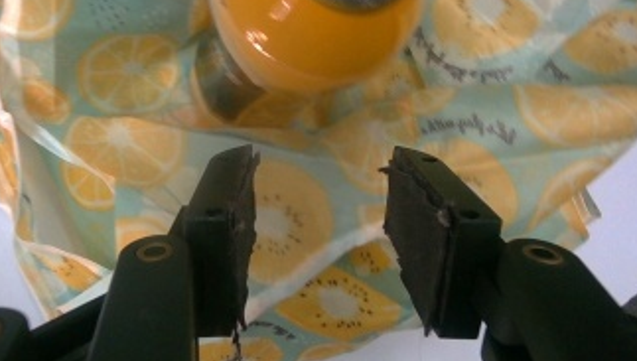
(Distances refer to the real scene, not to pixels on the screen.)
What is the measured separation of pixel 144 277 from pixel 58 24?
0.142 meters

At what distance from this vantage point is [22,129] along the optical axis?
16.3cm

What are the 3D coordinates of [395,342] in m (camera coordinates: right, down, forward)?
(0.042, 0.091, 0.249)

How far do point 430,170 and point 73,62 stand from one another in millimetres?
158

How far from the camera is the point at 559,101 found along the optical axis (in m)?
0.174

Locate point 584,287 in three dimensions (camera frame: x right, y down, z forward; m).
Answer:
(0.038, 0.015, 0.065)

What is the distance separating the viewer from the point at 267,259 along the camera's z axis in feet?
0.520

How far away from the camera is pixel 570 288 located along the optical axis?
0.065 metres

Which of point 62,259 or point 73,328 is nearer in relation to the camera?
point 73,328

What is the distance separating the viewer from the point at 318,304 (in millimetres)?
169

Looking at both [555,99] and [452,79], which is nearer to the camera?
[555,99]

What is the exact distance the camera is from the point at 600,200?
30.4 centimetres

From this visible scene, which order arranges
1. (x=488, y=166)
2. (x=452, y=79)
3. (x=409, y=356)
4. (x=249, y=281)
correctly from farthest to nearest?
(x=409, y=356)
(x=452, y=79)
(x=488, y=166)
(x=249, y=281)

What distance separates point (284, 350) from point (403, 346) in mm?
87

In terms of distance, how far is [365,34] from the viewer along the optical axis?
0.347 feet

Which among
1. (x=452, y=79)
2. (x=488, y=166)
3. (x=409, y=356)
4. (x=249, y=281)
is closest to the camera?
(x=249, y=281)

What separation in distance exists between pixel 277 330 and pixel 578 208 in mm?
153

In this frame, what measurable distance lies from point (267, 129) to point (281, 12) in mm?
70

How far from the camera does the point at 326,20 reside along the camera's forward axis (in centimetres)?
10.1

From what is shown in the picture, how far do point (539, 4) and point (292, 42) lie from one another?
14.5cm

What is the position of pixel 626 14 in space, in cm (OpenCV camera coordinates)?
(13.8, -7.5, 20.3)

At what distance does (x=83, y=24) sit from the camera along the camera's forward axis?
16.2cm

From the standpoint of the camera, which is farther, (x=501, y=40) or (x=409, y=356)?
(x=409, y=356)
